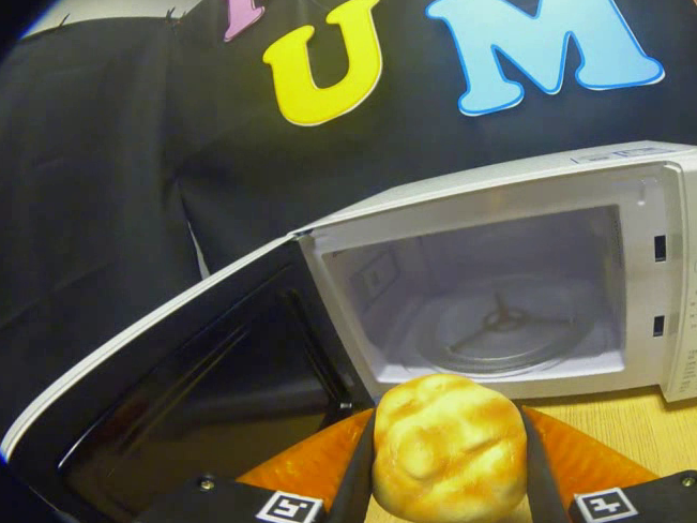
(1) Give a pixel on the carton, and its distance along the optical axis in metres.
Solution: I don't see a carton.
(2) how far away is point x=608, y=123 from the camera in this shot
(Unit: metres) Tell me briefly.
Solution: Depth: 0.386m.
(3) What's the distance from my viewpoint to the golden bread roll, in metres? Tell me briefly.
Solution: About 0.097m from the camera.
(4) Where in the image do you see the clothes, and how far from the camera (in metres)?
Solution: I don't see any clothes in this image.
